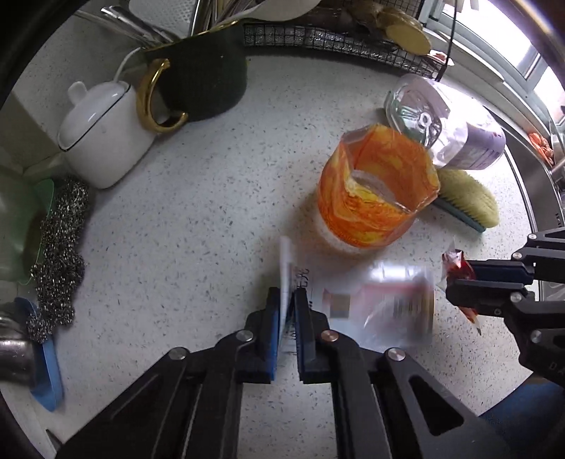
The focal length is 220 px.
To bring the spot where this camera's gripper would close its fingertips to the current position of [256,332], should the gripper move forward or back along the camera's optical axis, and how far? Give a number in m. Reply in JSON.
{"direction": "back", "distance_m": 0.048}

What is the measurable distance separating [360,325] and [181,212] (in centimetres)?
13.7

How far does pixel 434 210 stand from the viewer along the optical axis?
5.63 inches

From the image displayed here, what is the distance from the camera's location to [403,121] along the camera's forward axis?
0.116 metres

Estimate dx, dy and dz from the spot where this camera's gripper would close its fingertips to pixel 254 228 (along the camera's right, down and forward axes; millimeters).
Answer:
(-19, -40, 3)

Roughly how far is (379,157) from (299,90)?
0.406 feet

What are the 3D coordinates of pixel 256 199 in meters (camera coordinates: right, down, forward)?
(-0.019, -0.025, 0.139)

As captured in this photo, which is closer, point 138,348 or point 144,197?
point 138,348

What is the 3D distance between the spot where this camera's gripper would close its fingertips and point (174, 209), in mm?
95

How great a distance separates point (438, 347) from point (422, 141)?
142 mm

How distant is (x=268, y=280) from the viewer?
0.124 metres

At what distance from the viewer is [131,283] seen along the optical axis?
0.118m

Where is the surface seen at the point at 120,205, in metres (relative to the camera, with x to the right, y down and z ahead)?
(-0.134, -0.025, 0.135)

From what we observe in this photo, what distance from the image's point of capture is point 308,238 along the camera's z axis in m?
0.133

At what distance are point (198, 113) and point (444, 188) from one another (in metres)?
0.206

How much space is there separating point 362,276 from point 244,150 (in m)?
0.122

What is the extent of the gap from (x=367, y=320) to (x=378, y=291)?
0.064ft

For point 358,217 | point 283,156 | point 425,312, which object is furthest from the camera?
point 283,156

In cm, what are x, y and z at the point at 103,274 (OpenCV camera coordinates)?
(-13.7, 2.8, 11.8)

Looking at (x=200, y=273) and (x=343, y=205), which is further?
(x=200, y=273)

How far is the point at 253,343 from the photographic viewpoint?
0.075 m

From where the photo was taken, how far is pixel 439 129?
0.091 metres

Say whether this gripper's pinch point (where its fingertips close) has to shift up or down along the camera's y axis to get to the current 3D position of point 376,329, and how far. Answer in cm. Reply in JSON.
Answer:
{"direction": "down", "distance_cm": 2.2}

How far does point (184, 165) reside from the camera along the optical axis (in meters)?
0.147

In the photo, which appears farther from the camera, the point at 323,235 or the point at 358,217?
the point at 323,235

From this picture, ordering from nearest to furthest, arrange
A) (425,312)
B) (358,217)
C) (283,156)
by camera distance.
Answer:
1. (358,217)
2. (425,312)
3. (283,156)

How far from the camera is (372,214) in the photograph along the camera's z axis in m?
0.091
